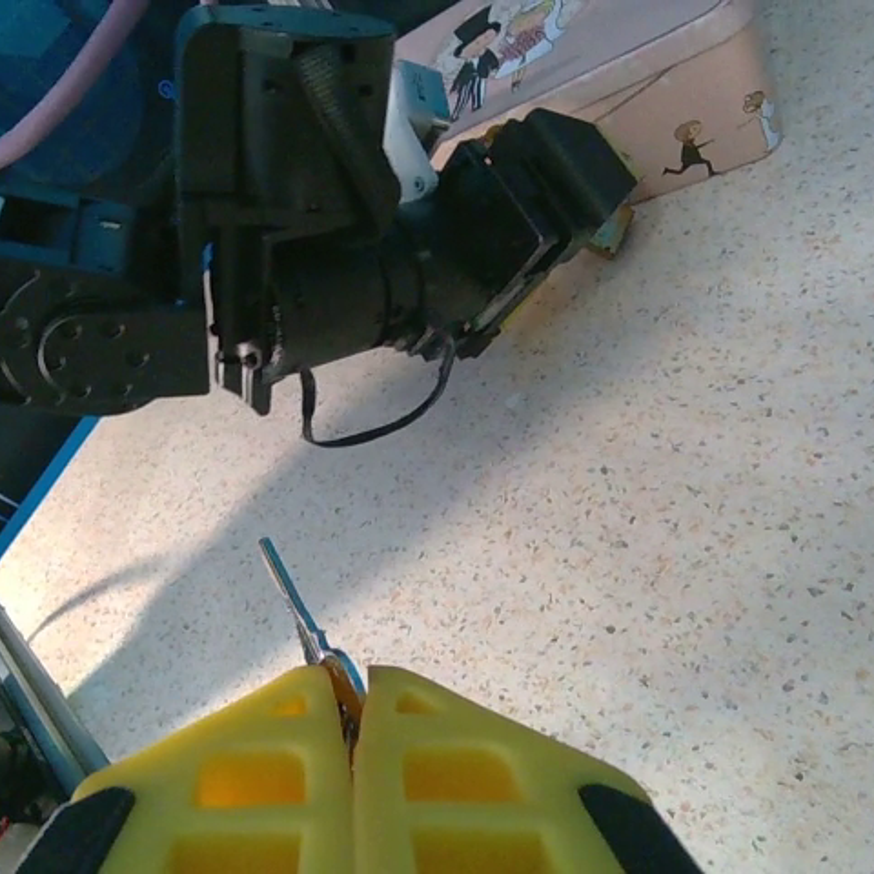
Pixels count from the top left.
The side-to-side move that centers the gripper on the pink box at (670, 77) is 15.3 centimeters to the right.
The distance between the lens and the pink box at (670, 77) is 33.6 centimeters.
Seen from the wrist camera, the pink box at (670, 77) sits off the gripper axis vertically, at 8.0 centimeters up.
